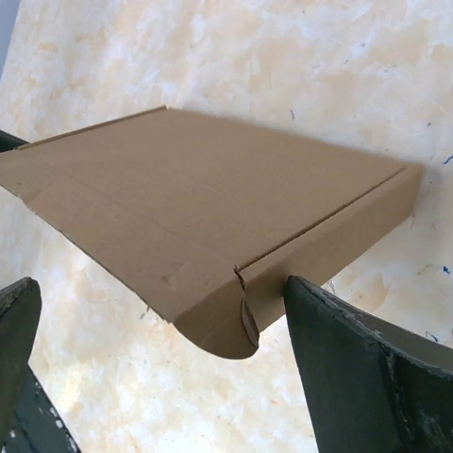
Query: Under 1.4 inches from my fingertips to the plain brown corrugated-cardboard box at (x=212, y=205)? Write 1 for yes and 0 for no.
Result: 0
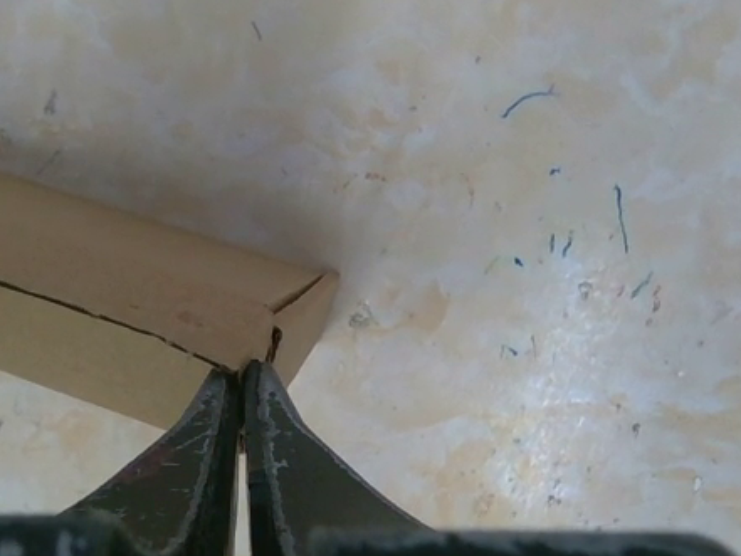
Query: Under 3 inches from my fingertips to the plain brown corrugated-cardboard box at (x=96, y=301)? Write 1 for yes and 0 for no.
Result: 1
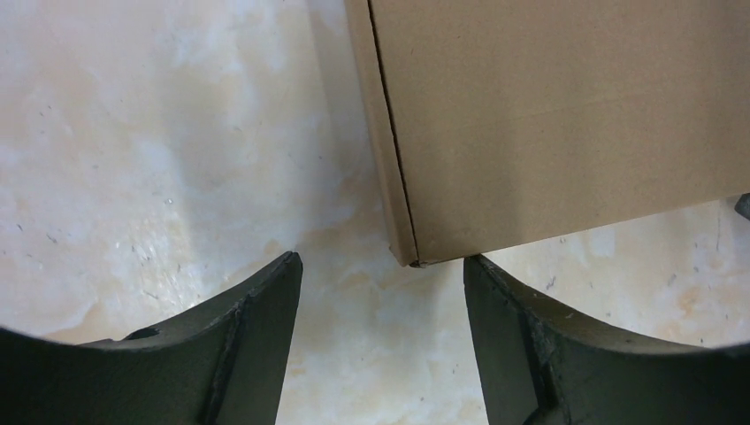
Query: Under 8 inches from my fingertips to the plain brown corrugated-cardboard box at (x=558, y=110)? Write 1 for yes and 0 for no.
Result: 1
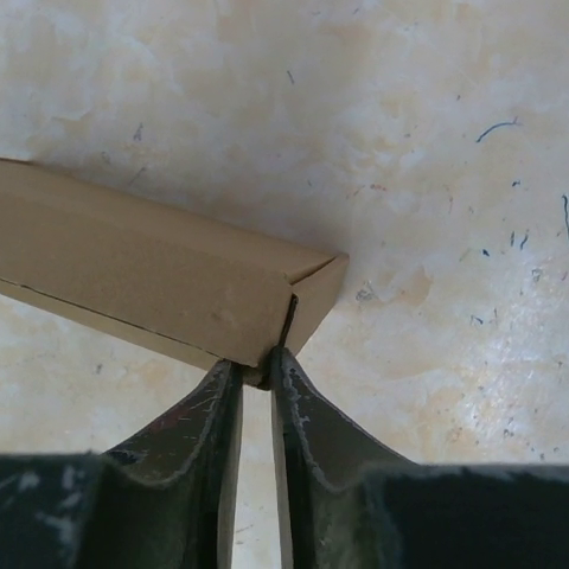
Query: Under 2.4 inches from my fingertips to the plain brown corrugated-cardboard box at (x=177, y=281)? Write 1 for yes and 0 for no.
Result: 1
